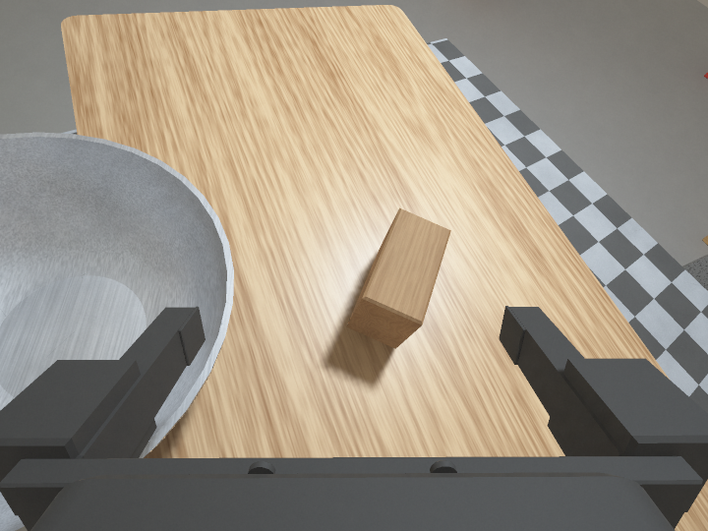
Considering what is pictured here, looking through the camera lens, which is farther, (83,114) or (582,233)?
(582,233)

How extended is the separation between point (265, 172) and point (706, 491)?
0.361 m

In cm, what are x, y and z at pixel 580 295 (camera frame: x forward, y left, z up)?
(27.9, -17.4, -2.3)

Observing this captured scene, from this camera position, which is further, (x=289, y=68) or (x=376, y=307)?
(x=289, y=68)

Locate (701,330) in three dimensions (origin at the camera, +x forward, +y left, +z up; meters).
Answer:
(0.286, -0.274, -0.052)

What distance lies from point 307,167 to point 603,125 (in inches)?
91.90

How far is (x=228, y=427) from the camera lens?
0.639ft

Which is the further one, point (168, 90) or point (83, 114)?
point (168, 90)

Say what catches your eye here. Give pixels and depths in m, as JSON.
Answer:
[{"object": "bowl", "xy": [102, 263], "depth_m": 0.217}, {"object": "block", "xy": [400, 280], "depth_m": 0.197}]

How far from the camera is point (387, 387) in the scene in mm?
220

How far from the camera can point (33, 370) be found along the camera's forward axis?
18.7cm

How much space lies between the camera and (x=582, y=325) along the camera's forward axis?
0.875 feet

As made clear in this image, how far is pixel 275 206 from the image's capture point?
0.868 feet

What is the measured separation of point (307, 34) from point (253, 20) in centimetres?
5.4

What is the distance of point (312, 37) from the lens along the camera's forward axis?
364 millimetres

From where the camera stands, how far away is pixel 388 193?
0.952ft

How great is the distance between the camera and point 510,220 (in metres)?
0.301

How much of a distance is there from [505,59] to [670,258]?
2260mm
